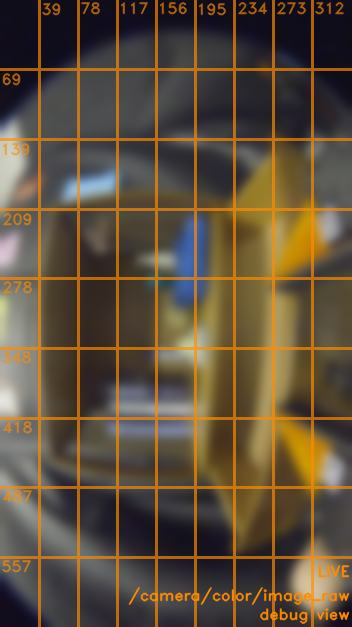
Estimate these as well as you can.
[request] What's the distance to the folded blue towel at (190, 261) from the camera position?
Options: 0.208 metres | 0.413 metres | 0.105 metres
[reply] 0.413 metres
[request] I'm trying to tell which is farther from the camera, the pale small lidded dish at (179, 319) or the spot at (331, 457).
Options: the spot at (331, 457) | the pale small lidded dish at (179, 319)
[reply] the pale small lidded dish at (179, 319)
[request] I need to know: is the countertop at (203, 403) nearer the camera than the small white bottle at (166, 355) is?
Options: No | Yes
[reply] Yes
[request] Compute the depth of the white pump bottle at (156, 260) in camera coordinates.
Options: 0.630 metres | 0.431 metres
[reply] 0.630 metres
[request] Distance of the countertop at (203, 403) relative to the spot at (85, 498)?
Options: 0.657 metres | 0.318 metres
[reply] 0.657 metres
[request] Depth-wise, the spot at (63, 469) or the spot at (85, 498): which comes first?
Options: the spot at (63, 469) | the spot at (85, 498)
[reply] the spot at (85, 498)
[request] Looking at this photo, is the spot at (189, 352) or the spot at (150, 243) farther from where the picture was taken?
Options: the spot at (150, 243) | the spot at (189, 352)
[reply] the spot at (150, 243)
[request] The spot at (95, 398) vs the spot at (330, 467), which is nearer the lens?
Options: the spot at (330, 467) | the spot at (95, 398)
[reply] the spot at (330, 467)
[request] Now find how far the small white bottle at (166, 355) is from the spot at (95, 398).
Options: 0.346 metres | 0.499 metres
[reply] 0.346 metres
